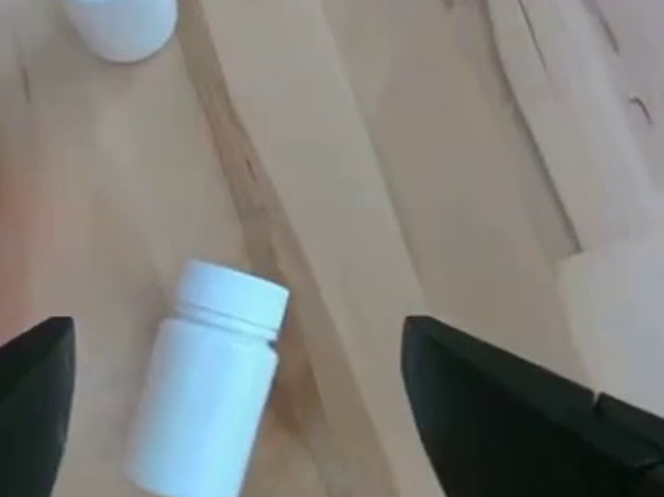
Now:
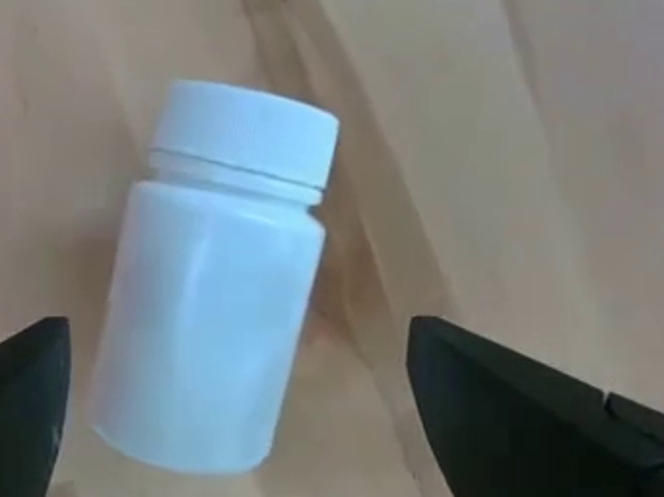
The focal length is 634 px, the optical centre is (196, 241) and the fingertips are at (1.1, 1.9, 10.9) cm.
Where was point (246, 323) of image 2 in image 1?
[225, 408]
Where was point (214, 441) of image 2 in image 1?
[202, 480]
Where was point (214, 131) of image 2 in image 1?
[212, 292]
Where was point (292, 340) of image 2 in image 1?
[253, 424]
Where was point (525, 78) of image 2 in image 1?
[413, 268]
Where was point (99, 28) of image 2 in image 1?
[146, 220]
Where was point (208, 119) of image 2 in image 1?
[209, 285]
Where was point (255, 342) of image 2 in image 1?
[228, 418]
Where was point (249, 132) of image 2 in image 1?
[233, 295]
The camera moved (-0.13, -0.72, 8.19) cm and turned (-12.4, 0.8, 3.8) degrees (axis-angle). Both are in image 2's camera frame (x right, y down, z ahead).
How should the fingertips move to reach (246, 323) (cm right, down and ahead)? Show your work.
Match in image 1: (225, 408)
Lens distortion: small
Corrected for the turn = (225, 408) rotated by (12.4, -0.8, -3.8) degrees = (222, 265)
Disparity in y = 265 − 323 = -58 px
Pixels from centre = 265 − 241 = 24 px
Depth = (focal length × move down − pixels from centre × move ahead) / disparity = (634 × (-0.72) − 24 × 8.19) / (-58) = (-456.48 − 196.56) / (-58) = -653.04 / (-58) = 11.3 cm
Right of the camera = (x − centre x) × depth / focal length = (246 − 196) × 11.3 / 634 = 0.9 cm
Down from the camera = (y − centre y) × depth / focal length = (323 − 241) × 11.3 / 634 = 1.5 cm
From the fingertips = (right, down, depth) − fingertips = (0.9, 1.5, 11.3) − (1.1, 1.9, 10.9) = (-0.2, -0.4, 0.4) cm
Between the fingers? yes
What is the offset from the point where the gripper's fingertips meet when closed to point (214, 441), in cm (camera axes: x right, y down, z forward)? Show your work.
Match in image 1: (202, 480)
Lens distortion: small
Corrected for the turn = (202, 480) rotated by (12.4, -0.8, -3.8) degrees = (204, 332)
Disparity in y = 332 − 441 = -109 px
Pixels from centre = 332 − 241 = 91 px
Depth = (focal length × move down − pixels from centre × move ahead) / disparity = (634 × (-0.72) − 91 × 8.19) / (-109) = (-456.48 − 745.29) / (-109) = -1201.77 / (-109) = 11.0 cm
Right of the camera = (x − centre x) × depth / focal length = (214 − 196) × 11.0 / 634 = 0.3 cm
Down from the camera = (y − centre y) × depth / focal length = (441 − 241) × 11.0 / 634 = 3.5 cm
From the fingertips = (right, down, depth) − fingertips = (0.3, 3.5, 11.0) − (1.1, 1.9, 10.9) = (-0.8, 1.6, 0.1) cm
Between the fingers? maybe
